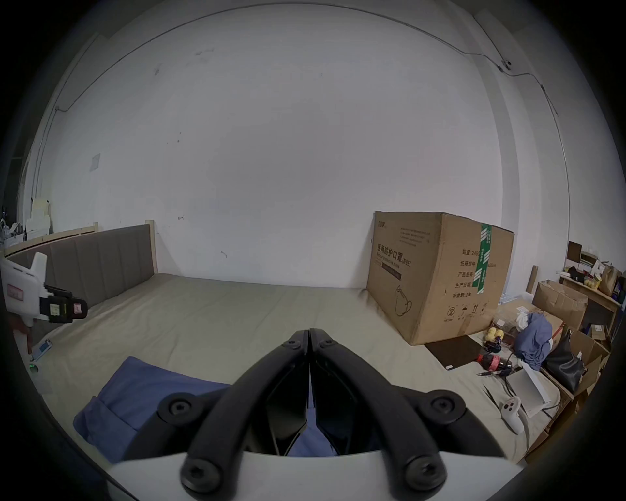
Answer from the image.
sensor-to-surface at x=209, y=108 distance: 0.877 m
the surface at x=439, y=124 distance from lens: 0.954 m
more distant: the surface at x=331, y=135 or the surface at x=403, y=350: the surface at x=331, y=135
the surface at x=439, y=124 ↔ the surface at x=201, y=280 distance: 2.003 m
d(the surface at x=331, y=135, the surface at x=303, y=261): 0.794 m
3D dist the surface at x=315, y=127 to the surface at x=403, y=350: 1.216 m
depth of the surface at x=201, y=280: 1.031 m
